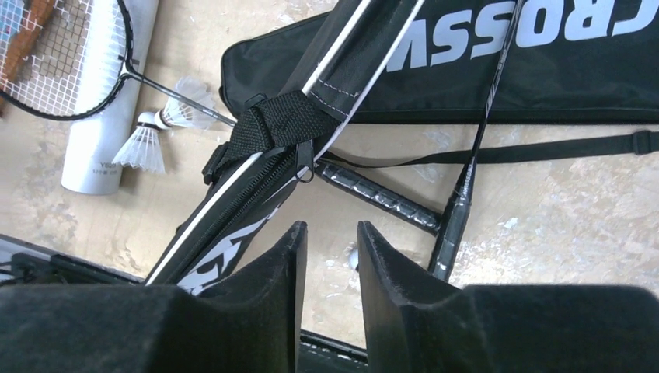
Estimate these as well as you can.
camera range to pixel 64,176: 0.436 metres
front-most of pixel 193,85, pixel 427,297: Pixel 427,297
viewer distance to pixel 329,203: 0.423 metres
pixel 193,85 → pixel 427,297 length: 0.430 metres
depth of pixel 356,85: 0.167 metres
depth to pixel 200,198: 0.464 metres
